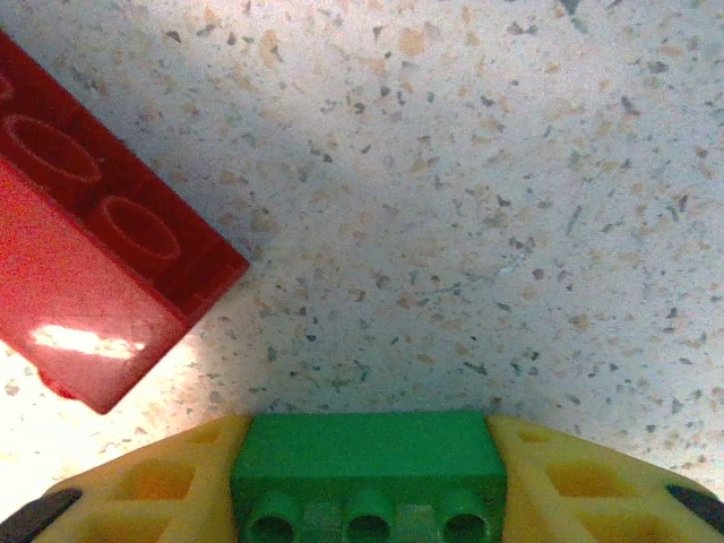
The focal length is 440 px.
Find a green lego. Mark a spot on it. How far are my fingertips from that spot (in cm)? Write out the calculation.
Where the fingertips would meet: pixel (370, 440), depth ≈ 9.3 cm
Green lego: pixel (398, 477), depth ≈ 7.4 cm
Forward = object depth − fingertip depth = 7.4 − 9.3 = -1.9 cm
Right of the fingertips ≈ 0.5 cm
Down from the fingertips ≈ -0.1 cm
Straight-line distance = √(forward² + right² + down²) = √((-1.9)² + 0.5² + (-0.1)²) = 2.0 cm
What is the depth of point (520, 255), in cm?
8.5
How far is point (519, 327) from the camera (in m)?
0.089
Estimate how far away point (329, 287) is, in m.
0.086
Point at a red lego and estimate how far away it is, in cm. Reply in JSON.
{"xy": [111, 266], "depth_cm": 5.3}
